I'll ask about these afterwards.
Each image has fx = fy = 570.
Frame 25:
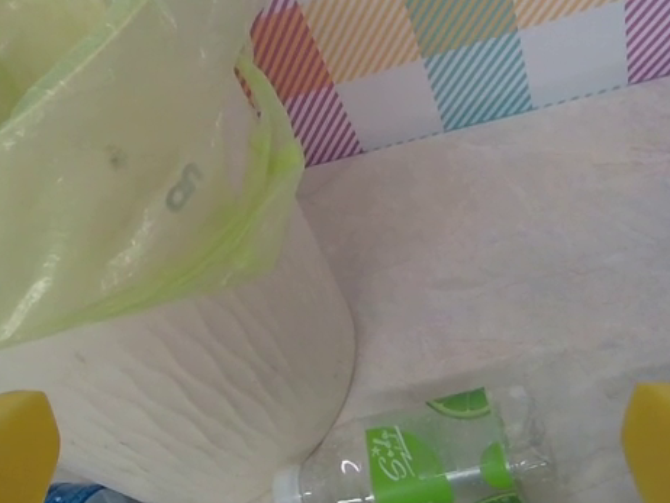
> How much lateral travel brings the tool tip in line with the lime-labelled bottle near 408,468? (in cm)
4.0 centimetres right
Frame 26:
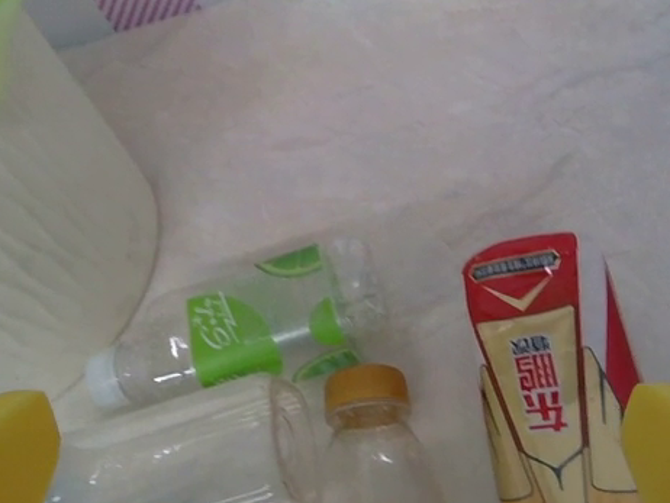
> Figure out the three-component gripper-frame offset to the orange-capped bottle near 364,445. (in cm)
1.4 centimetres right / 13.4 centimetres down / 10.9 centimetres forward
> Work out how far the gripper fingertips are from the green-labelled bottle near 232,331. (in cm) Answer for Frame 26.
18.4 centimetres
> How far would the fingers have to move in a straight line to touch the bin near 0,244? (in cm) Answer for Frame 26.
21.3 centimetres
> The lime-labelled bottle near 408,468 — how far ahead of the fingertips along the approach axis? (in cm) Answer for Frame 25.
13.9 centimetres
